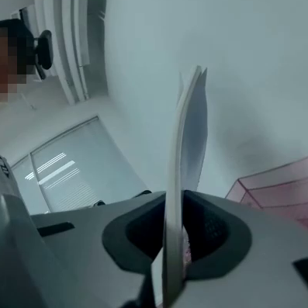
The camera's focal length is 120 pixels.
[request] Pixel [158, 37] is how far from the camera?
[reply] 14.6 inches
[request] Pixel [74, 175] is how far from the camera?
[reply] 52.1 inches
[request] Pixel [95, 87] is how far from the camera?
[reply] 61.8 inches
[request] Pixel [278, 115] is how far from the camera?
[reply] 8.2 inches
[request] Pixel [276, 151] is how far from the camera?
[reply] 10.3 inches
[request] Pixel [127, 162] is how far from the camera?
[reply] 56.3 inches
